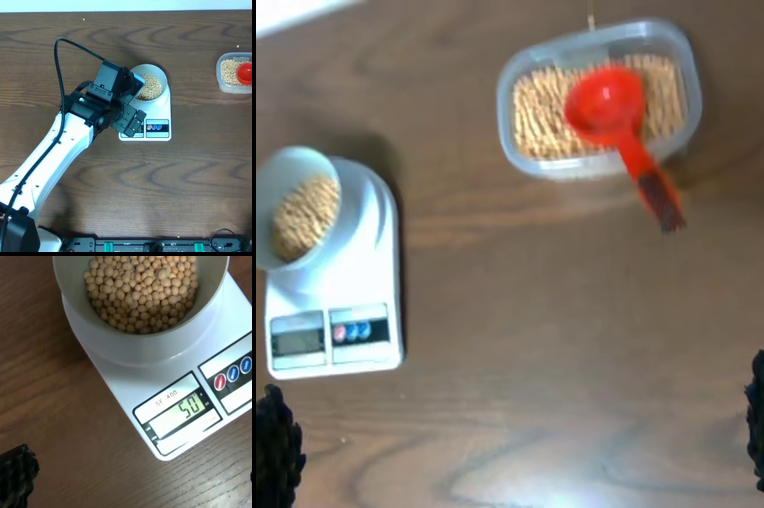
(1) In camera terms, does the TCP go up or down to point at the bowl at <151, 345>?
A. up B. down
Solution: A.
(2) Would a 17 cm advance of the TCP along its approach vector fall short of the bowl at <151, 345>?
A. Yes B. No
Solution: B.
